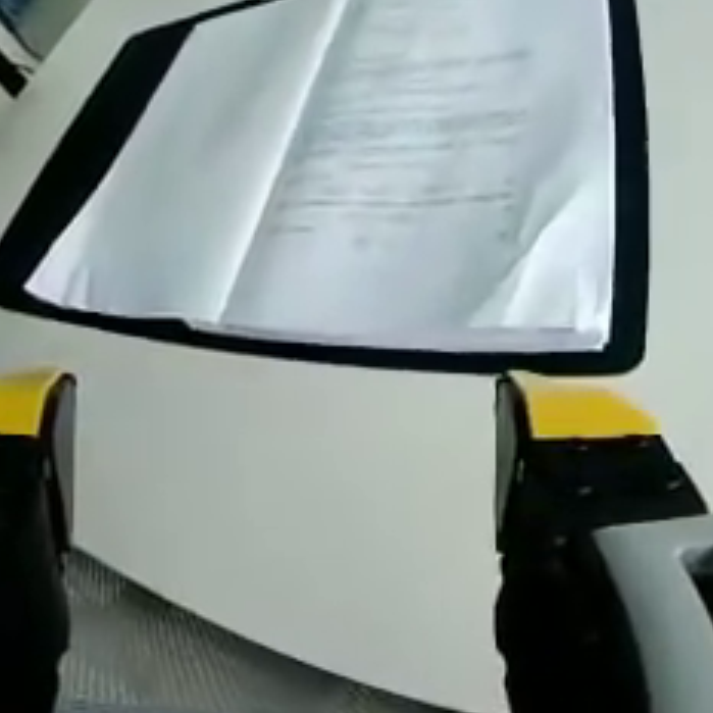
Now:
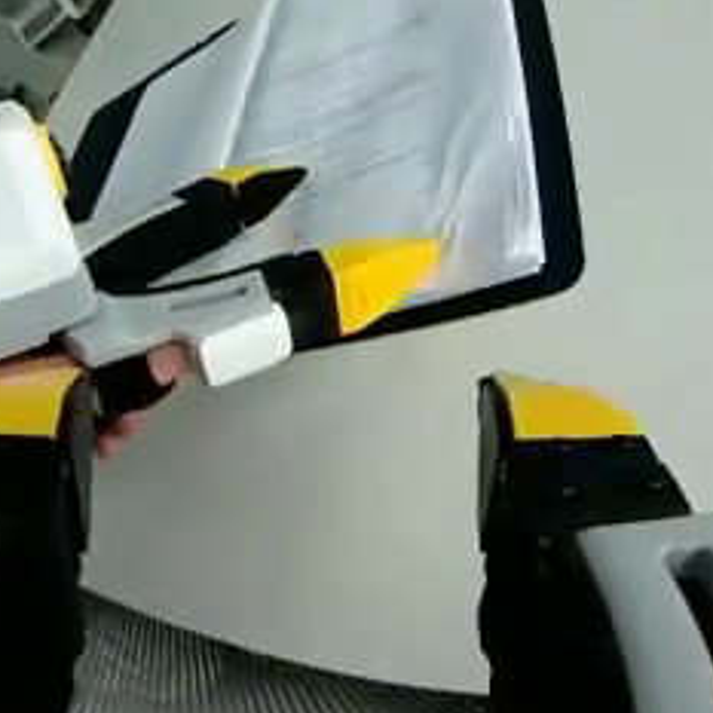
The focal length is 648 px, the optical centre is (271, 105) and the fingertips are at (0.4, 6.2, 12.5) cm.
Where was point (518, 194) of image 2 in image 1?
[594, 265]
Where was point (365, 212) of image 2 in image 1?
[437, 243]
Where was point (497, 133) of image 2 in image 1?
[583, 196]
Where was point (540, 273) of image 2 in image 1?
[601, 352]
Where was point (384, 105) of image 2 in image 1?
[470, 135]
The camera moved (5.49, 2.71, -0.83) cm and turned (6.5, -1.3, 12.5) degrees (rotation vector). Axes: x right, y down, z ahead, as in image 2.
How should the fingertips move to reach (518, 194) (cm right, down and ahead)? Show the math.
In image 1: (594, 265)
Lens distortion: too large to triangulate
Depth by eye ≈ 22.3 cm
Right of the camera ≈ 9.0 cm
Down from the camera ≈ 3.2 cm
Offset = (right, down, depth) − fingertips = (9.0, 3.2, 22.3) − (0.4, 6.2, 12.5) = (8.6, -3.0, 9.8) cm
Would closing now pinch that exact spot? no
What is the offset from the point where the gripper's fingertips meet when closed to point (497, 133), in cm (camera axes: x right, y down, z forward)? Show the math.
In image 1: (583, 196)
Lens distortion: too large to triangulate
Depth by eye ≈ 24.7 cm
Right of the camera ≈ 9.0 cm
Down from the camera ≈ 1.1 cm
Offset = (right, down, depth) − fingertips = (9.0, 1.1, 24.7) − (0.4, 6.2, 12.5) = (8.6, -5.1, 12.2) cm
Would closing now pinch that exact spot? no
